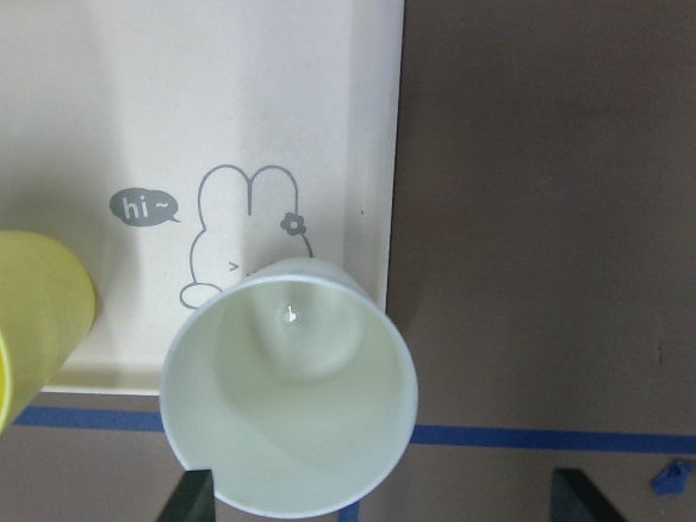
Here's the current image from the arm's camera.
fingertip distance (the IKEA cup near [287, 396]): 87 millimetres
